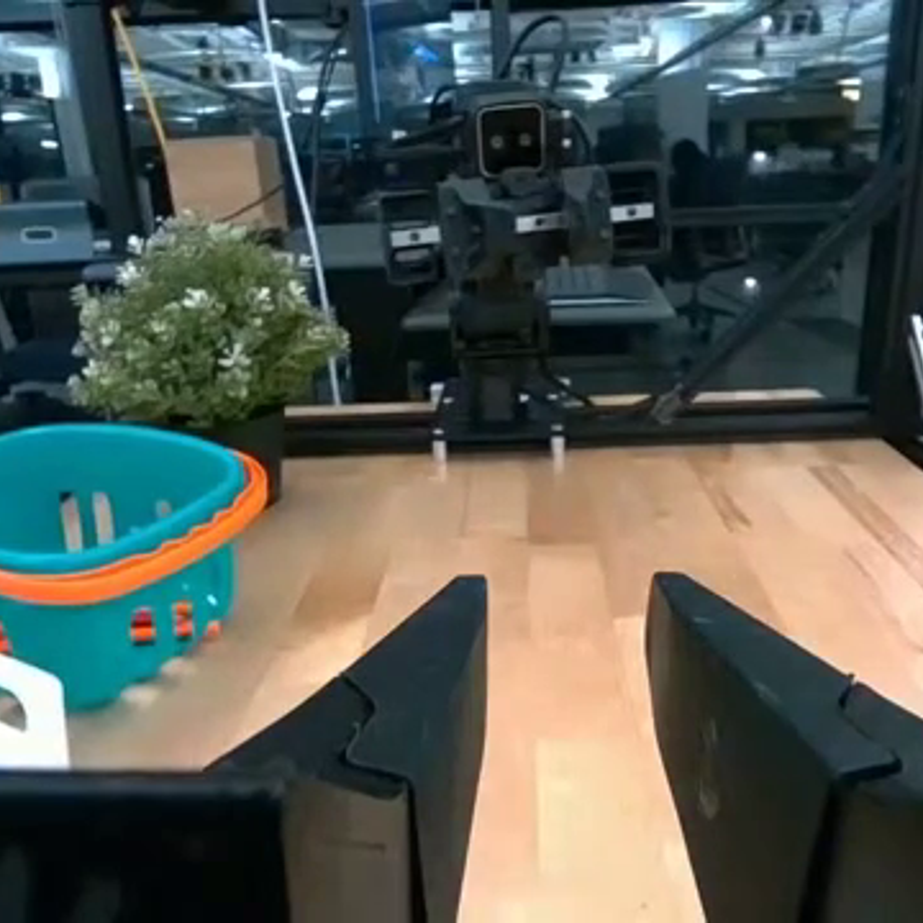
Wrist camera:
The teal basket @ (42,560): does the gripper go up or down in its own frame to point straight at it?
down
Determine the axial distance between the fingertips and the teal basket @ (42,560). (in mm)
231 millimeters
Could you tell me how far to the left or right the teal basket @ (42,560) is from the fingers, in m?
left by 0.211 meters
